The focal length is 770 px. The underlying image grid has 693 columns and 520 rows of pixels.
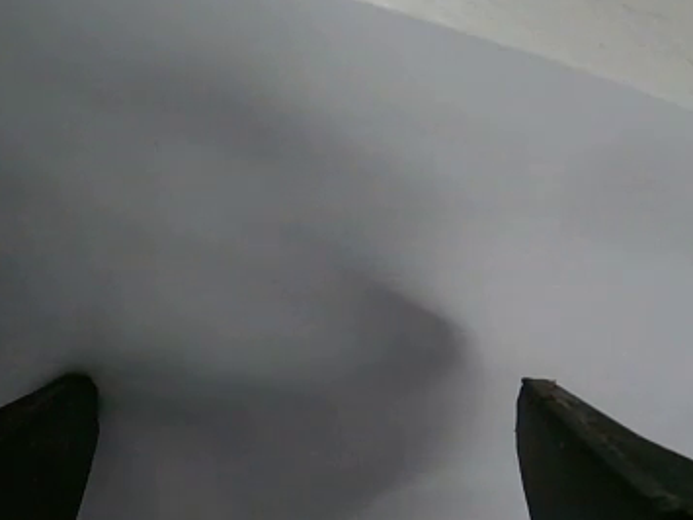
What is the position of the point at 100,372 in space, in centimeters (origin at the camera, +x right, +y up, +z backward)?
(-4.9, -2.2, -14.9)

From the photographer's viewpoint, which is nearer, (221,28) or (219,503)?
(221,28)

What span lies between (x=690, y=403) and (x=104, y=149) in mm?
164

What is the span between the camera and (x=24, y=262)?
0.442 ft

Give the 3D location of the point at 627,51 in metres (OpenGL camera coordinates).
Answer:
(0.054, 0.040, -0.151)

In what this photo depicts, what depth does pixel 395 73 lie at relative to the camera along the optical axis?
0.456ft

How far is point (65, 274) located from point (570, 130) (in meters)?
0.101

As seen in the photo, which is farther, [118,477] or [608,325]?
[608,325]

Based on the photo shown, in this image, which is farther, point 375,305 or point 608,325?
point 608,325

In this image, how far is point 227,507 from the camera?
175mm

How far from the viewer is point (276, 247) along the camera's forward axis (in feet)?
0.485

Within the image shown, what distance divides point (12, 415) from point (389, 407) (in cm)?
8.6

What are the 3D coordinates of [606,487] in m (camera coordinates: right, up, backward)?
(0.034, -0.030, -0.098)

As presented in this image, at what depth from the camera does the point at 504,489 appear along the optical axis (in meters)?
0.201

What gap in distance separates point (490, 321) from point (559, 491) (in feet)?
0.191

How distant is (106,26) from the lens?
121 mm

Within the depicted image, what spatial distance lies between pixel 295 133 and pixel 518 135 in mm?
45

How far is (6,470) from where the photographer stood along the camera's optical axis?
0.357 ft

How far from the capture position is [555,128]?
0.505ft

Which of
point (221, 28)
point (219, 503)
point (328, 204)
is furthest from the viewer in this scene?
point (219, 503)

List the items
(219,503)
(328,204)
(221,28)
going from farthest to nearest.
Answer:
(219,503) → (328,204) → (221,28)

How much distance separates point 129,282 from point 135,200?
1.6cm

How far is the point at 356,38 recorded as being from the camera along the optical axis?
0.134 metres
